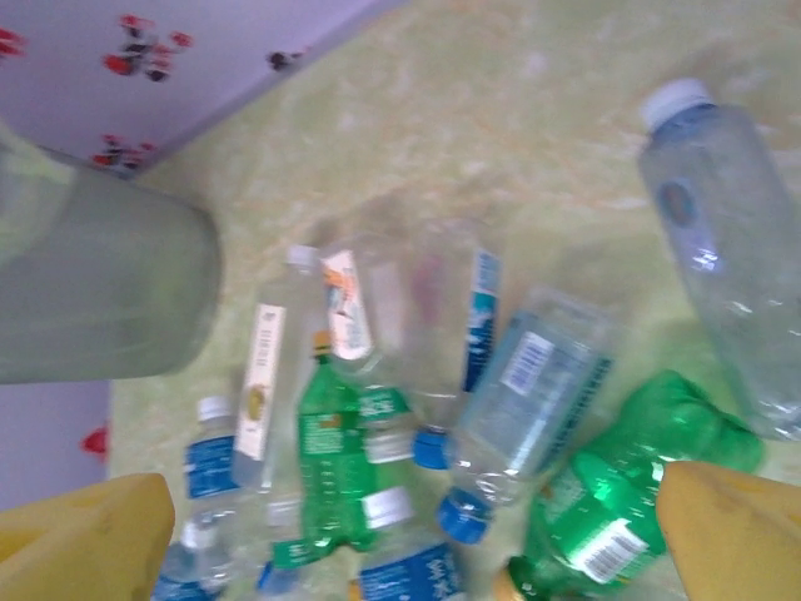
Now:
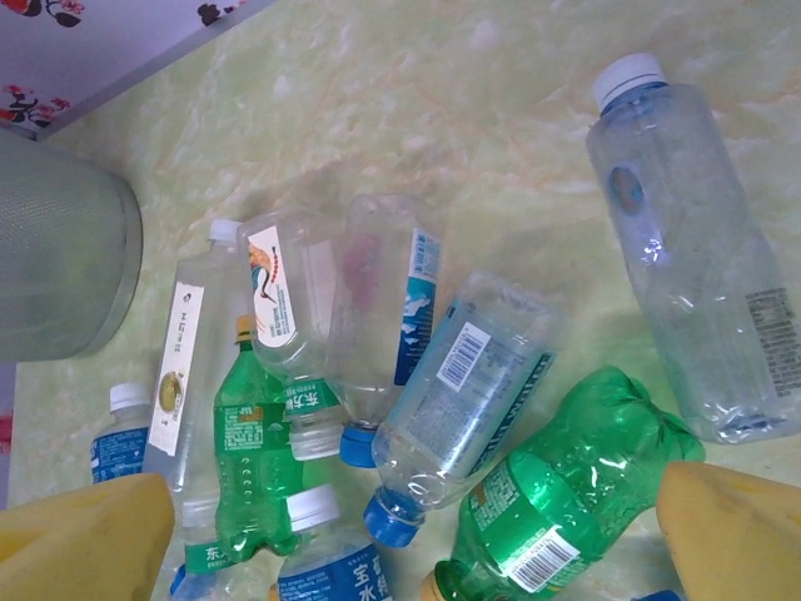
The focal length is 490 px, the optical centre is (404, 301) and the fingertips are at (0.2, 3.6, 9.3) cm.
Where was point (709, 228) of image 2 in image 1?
[760, 237]
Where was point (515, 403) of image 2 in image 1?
[578, 406]
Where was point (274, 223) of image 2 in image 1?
[347, 247]
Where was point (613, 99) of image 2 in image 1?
[662, 121]
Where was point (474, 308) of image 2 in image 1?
[537, 319]
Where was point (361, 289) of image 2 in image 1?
[427, 305]
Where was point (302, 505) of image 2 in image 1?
[377, 505]
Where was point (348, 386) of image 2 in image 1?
[419, 393]
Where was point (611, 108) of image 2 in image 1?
[659, 129]
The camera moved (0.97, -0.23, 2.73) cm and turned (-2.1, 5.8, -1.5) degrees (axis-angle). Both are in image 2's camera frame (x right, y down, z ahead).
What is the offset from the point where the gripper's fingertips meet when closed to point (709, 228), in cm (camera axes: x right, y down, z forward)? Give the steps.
Match in image 1: (760, 237)
Lens distortion: small, but the shift is too small to rely on once the turn is undone
Depth by eye: about 20.1 cm
Right of the camera: about 12.7 cm
Down from the camera: about -3.0 cm
From the fingertips = (right, down, depth) - fingertips = (12.7, -3.0, 20.1) - (0.2, 3.6, 9.3) = (12.5, -6.6, 10.8) cm
Is that point where the fingertips would close? no
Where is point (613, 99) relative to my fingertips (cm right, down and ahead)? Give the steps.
Match in image 1: (662, 121)
Lens distortion: small
Without the rotation = (662, 121) rotated by (2.1, -5.8, 1.5) degrees = (609, 115)
Disparity in y = 115 - 99 = 16 px
Pixels from centre = 115 - 301 = -186 px
Depth = (focal length * move down - pixels from centre * move ahead) / disparity = (490 * (-0.23) - (-186) * 2.73) / 16 = (-112.7 - (-507.78)) / 16 = 395.08 / 16 = 24.7 cm
Right of the camera: about 10.7 cm
Down from the camera: about -10.3 cm
From the fingertips = (right, down, depth) - fingertips = (10.7, -10.3, 24.7) - (0.2, 3.6, 9.3) = (10.5, -13.9, 15.4) cm
Is that point where the fingertips would close? no
